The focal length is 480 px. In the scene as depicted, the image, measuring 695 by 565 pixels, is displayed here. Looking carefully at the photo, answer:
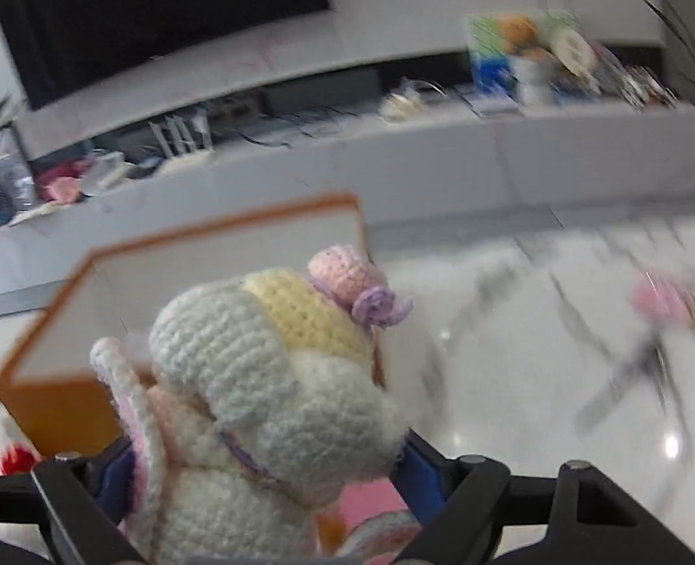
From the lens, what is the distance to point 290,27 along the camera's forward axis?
145.2cm

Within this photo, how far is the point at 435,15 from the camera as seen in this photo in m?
1.405

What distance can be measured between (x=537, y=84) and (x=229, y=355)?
5.028ft

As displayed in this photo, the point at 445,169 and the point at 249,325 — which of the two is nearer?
the point at 249,325

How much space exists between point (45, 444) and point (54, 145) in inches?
70.79

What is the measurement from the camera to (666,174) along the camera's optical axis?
1.344 meters

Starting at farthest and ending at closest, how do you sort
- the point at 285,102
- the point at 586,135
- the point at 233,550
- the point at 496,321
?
1. the point at 285,102
2. the point at 586,135
3. the point at 496,321
4. the point at 233,550

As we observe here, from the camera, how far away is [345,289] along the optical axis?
0.126 meters

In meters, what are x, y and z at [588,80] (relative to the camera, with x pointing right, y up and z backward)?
(0.797, 0.655, -1.348)

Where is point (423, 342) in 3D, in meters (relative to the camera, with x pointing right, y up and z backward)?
(0.068, -0.052, -0.429)

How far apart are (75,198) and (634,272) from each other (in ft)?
5.727

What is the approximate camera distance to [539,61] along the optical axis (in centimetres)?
130.4

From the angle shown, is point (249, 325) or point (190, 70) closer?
point (249, 325)

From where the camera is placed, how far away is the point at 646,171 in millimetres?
1352

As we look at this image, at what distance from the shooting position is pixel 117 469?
0.093 meters

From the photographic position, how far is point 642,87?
1289 millimetres

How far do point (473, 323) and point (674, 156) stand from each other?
1.387m

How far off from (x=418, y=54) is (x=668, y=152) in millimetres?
887

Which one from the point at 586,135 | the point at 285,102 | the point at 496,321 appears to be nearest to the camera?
the point at 496,321

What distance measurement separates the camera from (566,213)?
4.649 feet

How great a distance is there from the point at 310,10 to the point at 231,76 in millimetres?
375

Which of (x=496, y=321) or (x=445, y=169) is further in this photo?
(x=445, y=169)

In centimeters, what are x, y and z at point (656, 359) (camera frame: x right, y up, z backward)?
(26.5, -5.7, -35.0)
